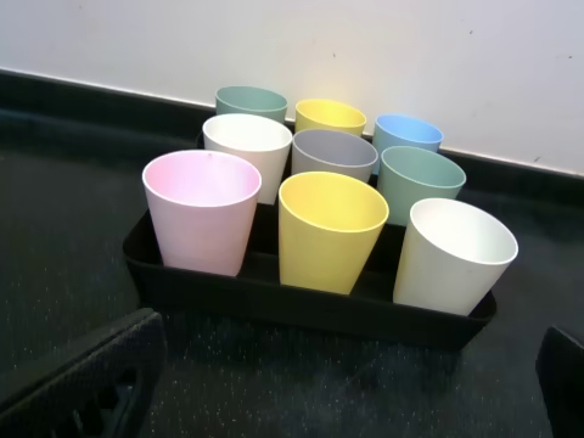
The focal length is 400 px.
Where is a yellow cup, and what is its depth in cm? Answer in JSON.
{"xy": [332, 207], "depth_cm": 31.2}
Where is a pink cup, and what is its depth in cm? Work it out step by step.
Location: (202, 183)
Endpoints: (188, 269), (206, 151)
Size in the image = √((206 − 188)² + (269 − 151)²) = 119 px
True size ≈ 8.8 cm
Distance = focal length × true size ÷ size in the image = 400 × 8.8 ÷ 119 = 29.6 cm
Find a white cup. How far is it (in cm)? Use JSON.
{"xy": [465, 260], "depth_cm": 24.1}
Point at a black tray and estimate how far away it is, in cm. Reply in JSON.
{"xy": [248, 296], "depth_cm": 26.7}
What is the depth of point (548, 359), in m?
0.10
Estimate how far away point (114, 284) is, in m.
0.29
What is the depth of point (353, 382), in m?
0.26
